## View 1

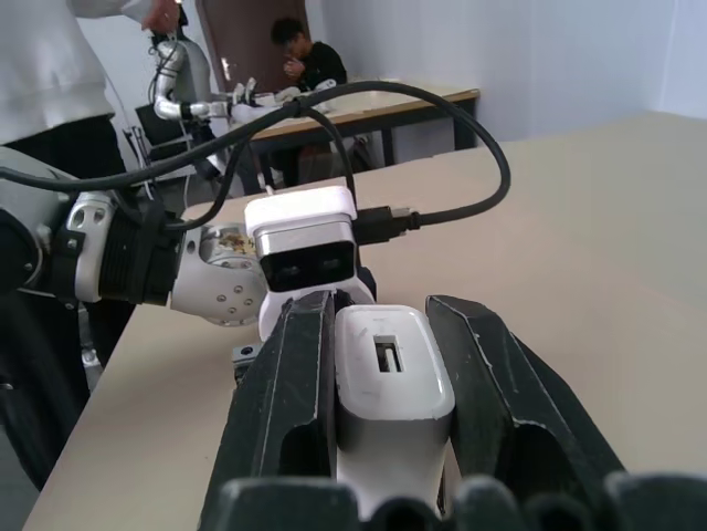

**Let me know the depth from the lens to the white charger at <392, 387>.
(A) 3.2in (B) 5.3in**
(A)

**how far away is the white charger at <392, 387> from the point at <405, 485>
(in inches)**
0.9in

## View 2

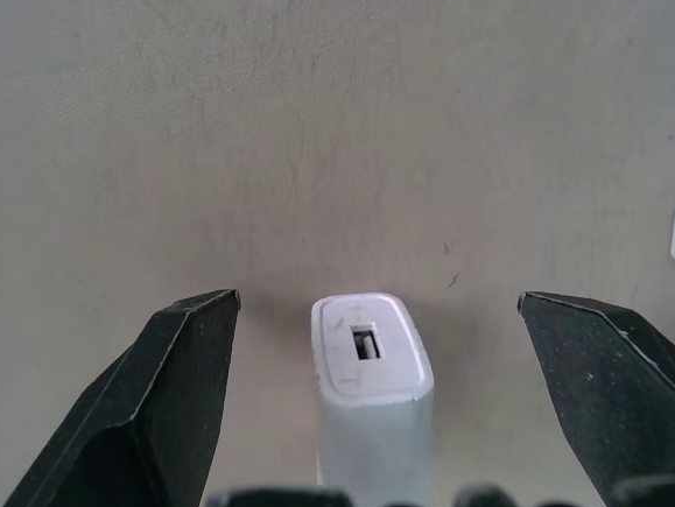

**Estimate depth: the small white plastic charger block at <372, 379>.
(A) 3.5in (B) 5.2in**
(A)

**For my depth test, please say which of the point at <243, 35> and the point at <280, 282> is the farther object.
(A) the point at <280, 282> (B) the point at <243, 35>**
(A)

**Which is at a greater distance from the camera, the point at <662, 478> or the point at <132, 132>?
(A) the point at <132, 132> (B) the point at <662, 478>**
(A)

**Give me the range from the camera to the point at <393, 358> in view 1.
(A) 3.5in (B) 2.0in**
(A)

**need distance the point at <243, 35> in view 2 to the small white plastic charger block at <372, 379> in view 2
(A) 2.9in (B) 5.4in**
(A)

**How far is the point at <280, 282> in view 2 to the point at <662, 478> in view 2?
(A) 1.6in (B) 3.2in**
(B)

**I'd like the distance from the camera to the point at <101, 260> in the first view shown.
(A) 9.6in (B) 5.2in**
(A)

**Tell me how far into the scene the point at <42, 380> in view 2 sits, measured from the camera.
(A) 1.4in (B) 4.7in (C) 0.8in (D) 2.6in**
(B)

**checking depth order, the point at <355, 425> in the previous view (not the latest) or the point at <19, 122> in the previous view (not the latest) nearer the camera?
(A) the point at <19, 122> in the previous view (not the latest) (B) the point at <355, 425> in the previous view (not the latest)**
(B)

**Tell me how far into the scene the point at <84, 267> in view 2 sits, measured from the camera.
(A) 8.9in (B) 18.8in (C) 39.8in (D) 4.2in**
(D)

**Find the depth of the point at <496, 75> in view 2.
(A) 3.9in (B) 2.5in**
(A)

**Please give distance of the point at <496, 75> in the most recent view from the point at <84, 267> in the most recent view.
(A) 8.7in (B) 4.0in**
(B)

